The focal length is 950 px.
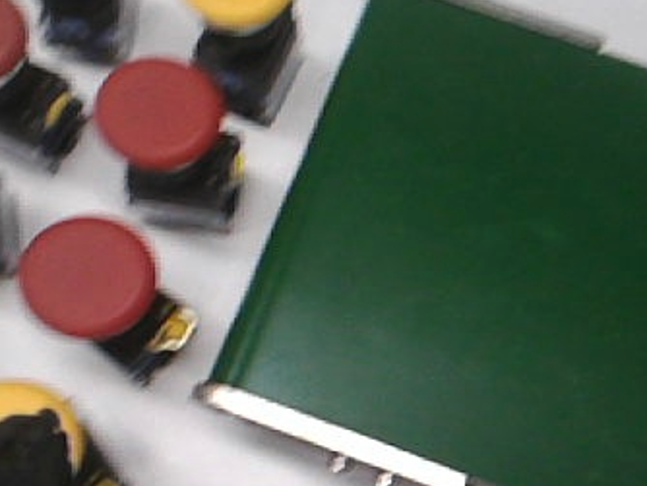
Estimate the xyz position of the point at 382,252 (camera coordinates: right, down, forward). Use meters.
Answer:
(0.018, 0.003, 0.284)

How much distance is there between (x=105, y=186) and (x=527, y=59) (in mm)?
164

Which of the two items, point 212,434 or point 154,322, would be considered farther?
point 212,434

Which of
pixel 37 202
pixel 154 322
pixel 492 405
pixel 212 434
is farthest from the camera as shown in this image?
pixel 37 202

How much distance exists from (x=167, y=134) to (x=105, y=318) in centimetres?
5.8

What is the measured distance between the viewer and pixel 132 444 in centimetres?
33.5

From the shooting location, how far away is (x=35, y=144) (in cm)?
34.1

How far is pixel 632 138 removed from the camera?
297mm

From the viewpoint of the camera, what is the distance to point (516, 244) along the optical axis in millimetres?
285

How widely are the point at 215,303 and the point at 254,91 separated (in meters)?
0.078

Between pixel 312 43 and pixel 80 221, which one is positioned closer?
pixel 80 221

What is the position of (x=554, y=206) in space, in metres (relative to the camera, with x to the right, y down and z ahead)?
(0.072, -0.011, 0.289)

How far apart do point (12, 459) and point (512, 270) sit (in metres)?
0.208

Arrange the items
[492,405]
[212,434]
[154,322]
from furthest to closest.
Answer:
[212,434]
[154,322]
[492,405]

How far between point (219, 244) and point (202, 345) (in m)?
0.038

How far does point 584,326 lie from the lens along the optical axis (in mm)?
277

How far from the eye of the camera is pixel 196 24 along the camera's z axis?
0.387m

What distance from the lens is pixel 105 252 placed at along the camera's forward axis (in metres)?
0.279

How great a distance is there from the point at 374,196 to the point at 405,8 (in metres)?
0.067

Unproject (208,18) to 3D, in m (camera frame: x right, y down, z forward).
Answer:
(-0.036, -0.071, 0.306)

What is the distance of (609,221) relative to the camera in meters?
0.288

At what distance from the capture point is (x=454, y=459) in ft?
0.864

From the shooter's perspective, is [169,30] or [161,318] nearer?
[161,318]
